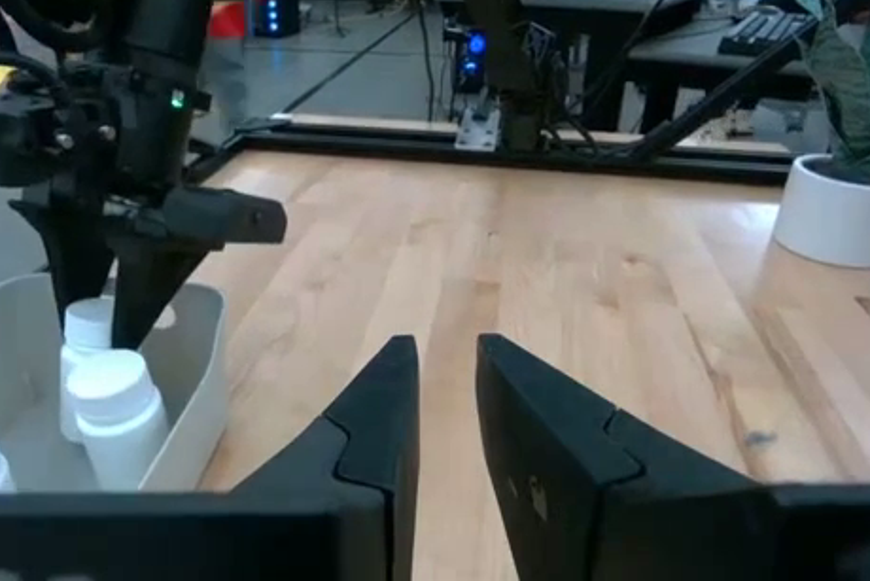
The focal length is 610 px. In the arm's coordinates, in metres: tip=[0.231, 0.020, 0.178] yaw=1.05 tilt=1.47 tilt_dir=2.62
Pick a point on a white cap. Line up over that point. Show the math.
White cap: pixel (87, 315)
Spot straight below the gripper: below the image
Offset right in the image ≈ -0.166 m
Offset up in the image ≈ 0.184 m
Image right, in the arm's axes = (cos(yaw), sin(yaw)) = (cos(1.05), sin(1.05)) = (0.498, 0.867)
Image up, in the arm's axes = (-sin(yaw), cos(yaw)) = (-0.867, 0.498)
Move = offset right * image right + offset up * image up = -0.166 * (0.498, 0.867) + 0.184 * (-0.867, 0.498) = (-0.242, -0.052) m
New position = tip + move = (0.231, 0.020) + (-0.242, -0.052) = (-0.011, -0.032) m
Distance to move = sqrt((-0.242)^2 + (-0.052)^2) = 0.248 m
Lined up already (within 0.02 m)? 0.248 >= 0.02, so no
